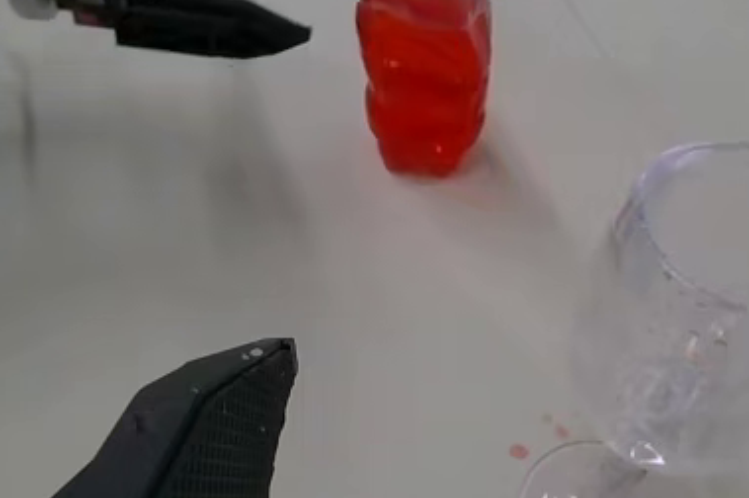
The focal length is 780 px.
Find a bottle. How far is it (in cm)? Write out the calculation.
Location: (421, 14)
Endpoints: (356, 22), (489, 22)
Size in pixels = 489 - 356 = 133 px
True size: about 6.2 cm
Distance = focal length * true size / size in pixels = 780 * 6.2 / 133 = 36.4 cm
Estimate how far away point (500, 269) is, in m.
0.394
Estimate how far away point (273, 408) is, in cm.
9.6
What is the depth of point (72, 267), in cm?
36.8
